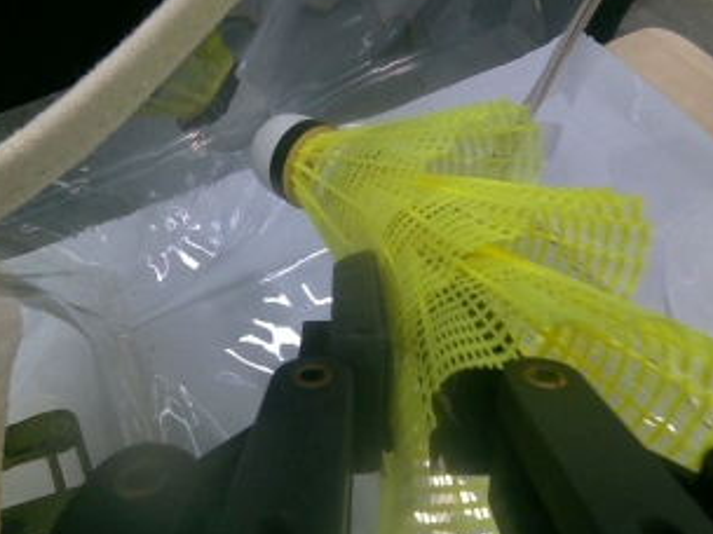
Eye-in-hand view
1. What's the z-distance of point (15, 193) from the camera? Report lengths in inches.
approximately 2.7 inches
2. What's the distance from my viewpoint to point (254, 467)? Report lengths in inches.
approximately 2.1 inches
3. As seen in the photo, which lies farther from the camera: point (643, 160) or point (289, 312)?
point (643, 160)
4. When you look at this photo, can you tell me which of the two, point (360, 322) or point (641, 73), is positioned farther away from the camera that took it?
point (641, 73)
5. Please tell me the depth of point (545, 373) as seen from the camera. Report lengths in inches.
approximately 2.8 inches
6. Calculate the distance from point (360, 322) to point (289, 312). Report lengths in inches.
approximately 7.6 inches
